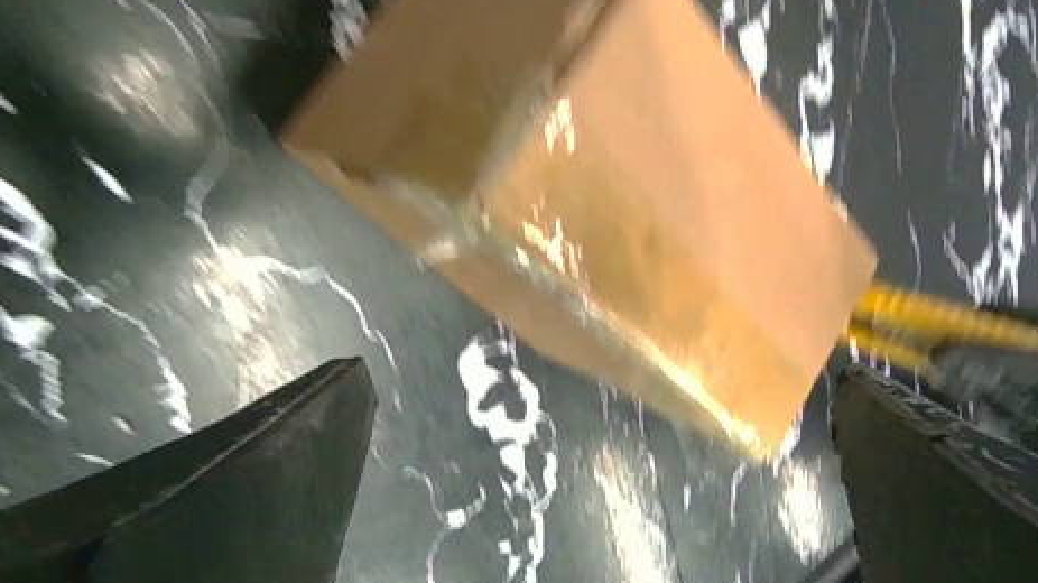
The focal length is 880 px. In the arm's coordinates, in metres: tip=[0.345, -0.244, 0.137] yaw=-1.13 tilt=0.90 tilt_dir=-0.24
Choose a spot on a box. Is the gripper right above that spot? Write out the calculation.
Box: at (548, 124)
Spot straight below the gripper: (324, 258)
Error right in the picture ≈ 0.004 m
Error up in the picture ≈ 0.043 m
Picture right, in the arm's axes = (cos(yaw), sin(yaw)) = (cos(-1.13), sin(-1.13)) = (0.427, -0.904)
Picture up, in the arm's axes = (-sin(yaw), cos(yaw)) = (0.904, 0.427)
Move = error right × picture right + error up × picture up = 0.004 × (0.427, -0.904) + 0.043 × (0.904, 0.427) = (0.041, 0.015) m
New position = tip + move = (0.345, -0.244) + (0.041, 0.015) = (0.386, -0.229) m
Distance to move = √(0.041² + 0.015²) = 0.044 m
Lined up (within 0.02 m)? 0.044 ≥ 0.02, so no
